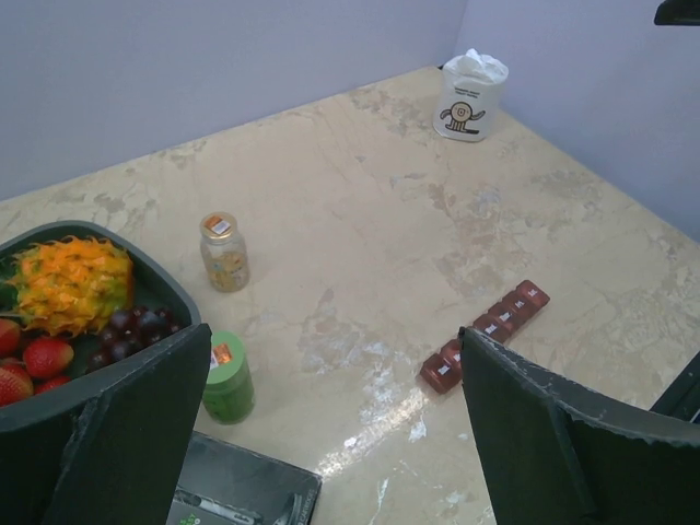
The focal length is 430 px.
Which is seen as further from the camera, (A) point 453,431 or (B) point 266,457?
(A) point 453,431

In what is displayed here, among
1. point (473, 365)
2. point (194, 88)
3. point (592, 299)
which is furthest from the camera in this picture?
point (194, 88)

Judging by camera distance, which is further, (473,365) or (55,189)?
(55,189)

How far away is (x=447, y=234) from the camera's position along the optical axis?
61.7 centimetres

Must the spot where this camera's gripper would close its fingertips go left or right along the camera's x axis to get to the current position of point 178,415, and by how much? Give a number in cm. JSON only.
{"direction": "left", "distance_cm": 4.2}

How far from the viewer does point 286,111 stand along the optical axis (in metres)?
0.765

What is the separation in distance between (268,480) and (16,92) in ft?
1.753

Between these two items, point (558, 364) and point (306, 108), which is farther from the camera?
point (306, 108)

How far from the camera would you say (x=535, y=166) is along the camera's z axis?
0.740m

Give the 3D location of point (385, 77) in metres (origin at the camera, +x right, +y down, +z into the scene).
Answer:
(0.058, -0.386, 0.868)

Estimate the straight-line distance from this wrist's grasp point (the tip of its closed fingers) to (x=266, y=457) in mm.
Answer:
266

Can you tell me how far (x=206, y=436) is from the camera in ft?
1.204

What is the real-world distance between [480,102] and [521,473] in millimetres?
703

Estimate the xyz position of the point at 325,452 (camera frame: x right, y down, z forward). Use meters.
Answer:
(-0.031, 0.184, 0.419)

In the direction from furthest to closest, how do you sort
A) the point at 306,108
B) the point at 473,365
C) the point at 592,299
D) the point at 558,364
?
the point at 306,108, the point at 592,299, the point at 558,364, the point at 473,365

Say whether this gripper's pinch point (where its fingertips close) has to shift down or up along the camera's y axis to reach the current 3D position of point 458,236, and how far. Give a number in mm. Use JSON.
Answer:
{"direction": "up", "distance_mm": 66}

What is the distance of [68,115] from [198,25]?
0.211m

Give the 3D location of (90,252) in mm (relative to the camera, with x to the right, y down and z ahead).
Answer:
(-264, -14, 417)

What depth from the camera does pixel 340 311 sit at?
1.708ft

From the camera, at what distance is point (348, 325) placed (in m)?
0.510

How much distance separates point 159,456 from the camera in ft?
0.352

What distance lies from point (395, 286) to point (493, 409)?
1.440 ft

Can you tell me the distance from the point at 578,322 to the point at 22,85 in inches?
29.34

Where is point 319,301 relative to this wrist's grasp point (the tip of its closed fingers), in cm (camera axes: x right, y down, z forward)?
(-3.7, 1.9, 37.7)

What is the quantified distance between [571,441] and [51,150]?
2.291 ft

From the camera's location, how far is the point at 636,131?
708 mm

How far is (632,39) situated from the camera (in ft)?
2.160
